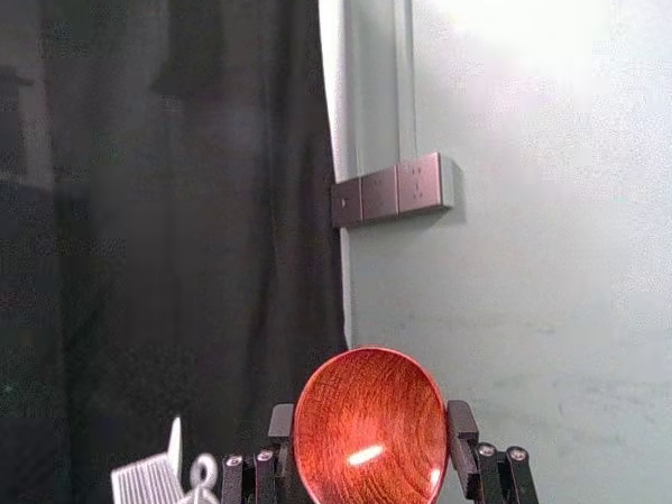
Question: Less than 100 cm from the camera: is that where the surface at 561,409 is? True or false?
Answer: True

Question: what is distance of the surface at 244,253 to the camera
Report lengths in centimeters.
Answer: 84.4 cm from the camera.

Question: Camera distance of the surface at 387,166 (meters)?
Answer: 0.836 m, roughly.

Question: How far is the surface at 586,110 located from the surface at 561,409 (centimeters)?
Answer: Roughly 40.9 cm.

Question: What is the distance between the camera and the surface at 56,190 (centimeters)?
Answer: I'd estimate 69.2 cm.

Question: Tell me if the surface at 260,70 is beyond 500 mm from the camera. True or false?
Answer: True

